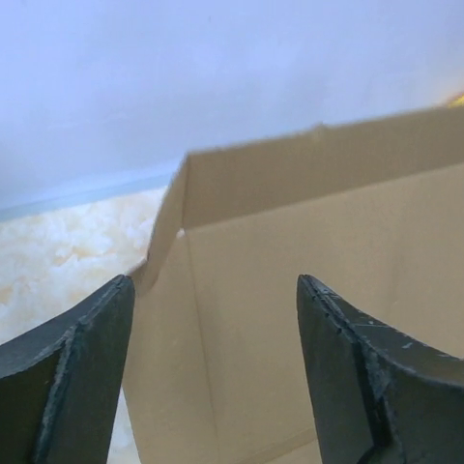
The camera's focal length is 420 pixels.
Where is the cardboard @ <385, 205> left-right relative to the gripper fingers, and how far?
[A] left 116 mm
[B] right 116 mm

[B] right 116 mm

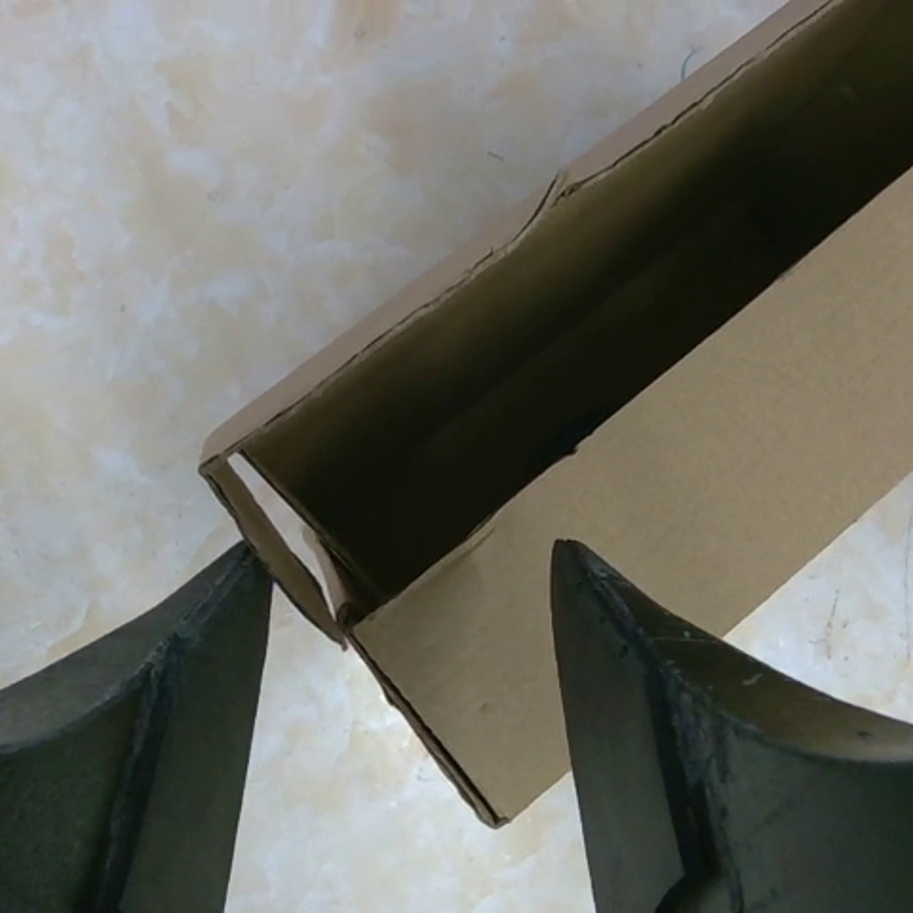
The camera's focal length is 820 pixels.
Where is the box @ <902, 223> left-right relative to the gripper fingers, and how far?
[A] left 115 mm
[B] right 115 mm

[B] right 115 mm

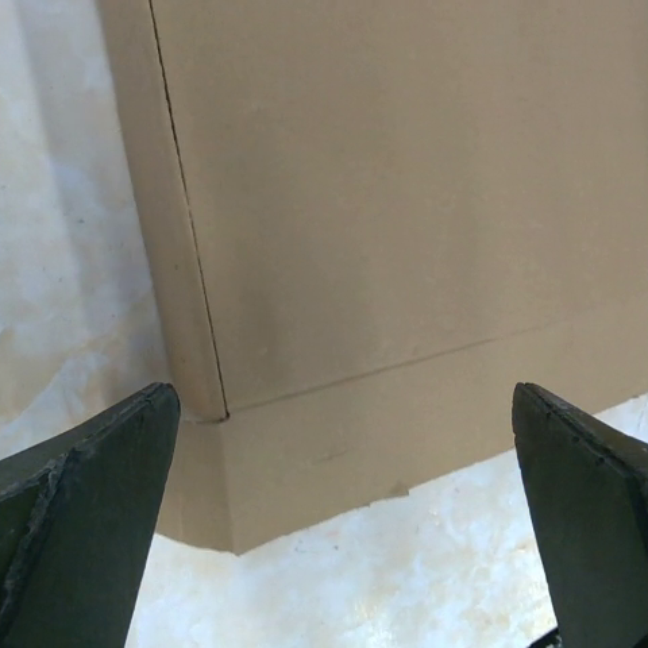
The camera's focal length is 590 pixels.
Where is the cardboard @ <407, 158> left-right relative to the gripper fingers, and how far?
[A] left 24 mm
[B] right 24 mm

[B] right 24 mm

